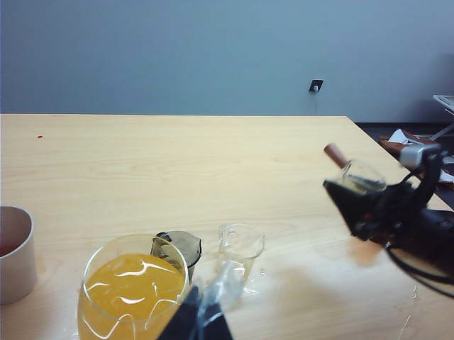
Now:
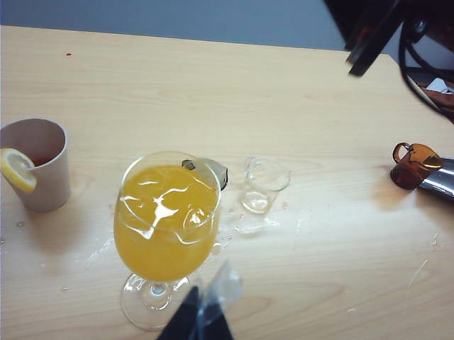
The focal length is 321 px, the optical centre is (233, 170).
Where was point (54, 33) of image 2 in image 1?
[26, 118]
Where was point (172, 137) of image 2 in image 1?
[145, 210]
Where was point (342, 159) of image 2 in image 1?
[314, 218]
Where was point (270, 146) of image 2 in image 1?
[244, 211]
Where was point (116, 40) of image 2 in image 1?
[88, 120]
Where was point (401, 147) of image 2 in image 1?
hidden
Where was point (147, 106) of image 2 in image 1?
[118, 181]
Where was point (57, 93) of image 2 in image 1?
[26, 176]
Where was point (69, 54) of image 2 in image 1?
[40, 136]
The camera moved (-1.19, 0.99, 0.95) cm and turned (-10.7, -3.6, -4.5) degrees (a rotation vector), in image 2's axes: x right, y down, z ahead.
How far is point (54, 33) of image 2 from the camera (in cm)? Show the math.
Match in image 1: (26, 118)
Lens distortion: small
Without the rotation = (26, 118) rotated by (10.7, 3.6, 4.5) degrees = (51, 41)
Disparity in y = 41 - 33 = 8 px, too small to triangulate
Depth ≈ 62.1 cm
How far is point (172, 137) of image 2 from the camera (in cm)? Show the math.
Match in image 1: (145, 210)
Lens distortion: small
Without the rotation = (145, 210) rotated by (10.7, 3.6, 4.5) degrees = (166, 144)
Disparity in y = 144 - 137 = 7 px, too small to triangulate
Depth ≈ 51.5 cm
